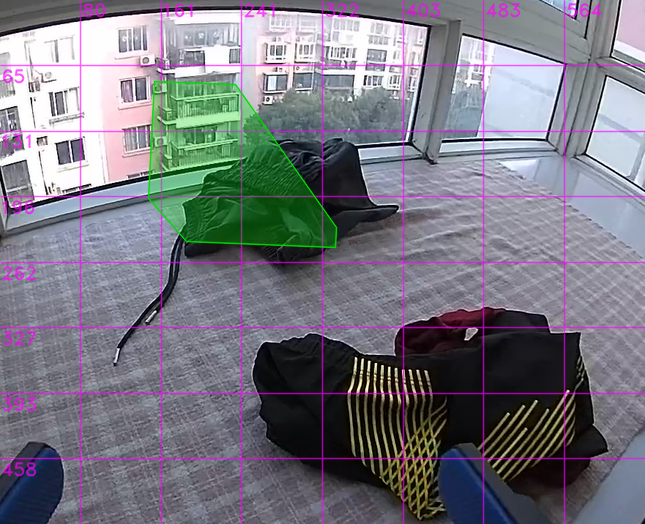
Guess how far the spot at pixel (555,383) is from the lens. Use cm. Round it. 36
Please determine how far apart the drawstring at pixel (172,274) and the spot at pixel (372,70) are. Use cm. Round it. 60
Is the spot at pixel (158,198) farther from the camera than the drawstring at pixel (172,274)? Yep
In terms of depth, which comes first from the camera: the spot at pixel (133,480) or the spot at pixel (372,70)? spot at pixel (133,480)
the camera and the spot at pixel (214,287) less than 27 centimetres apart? Nope
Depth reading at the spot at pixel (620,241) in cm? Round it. 86
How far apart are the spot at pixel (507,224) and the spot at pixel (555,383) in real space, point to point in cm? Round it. 50
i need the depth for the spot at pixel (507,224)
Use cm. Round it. 80
